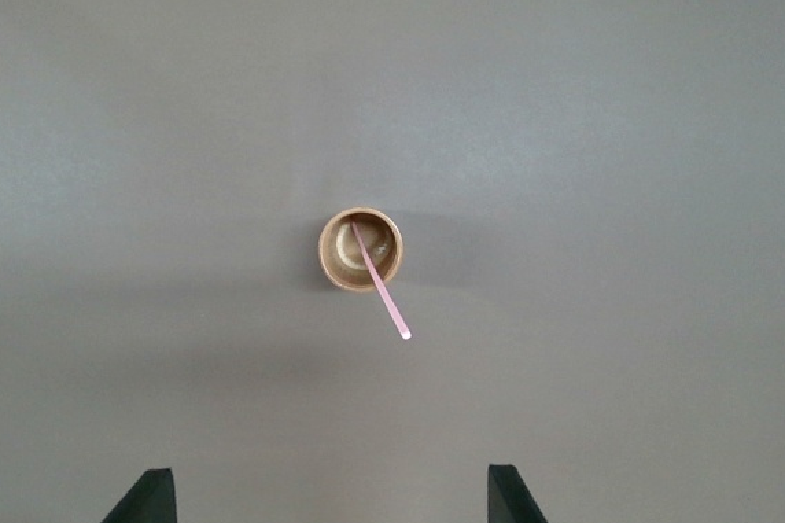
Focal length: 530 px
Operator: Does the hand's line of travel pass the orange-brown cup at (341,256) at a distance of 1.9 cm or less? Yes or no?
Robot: No.
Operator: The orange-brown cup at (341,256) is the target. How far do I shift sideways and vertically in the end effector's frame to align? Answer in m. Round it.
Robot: Left by 0.01 m, then up by 0.04 m.
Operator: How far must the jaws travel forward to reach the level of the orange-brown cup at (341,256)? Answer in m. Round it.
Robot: Approximately 0.44 m.
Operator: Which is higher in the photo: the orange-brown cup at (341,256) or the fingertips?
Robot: The orange-brown cup at (341,256).
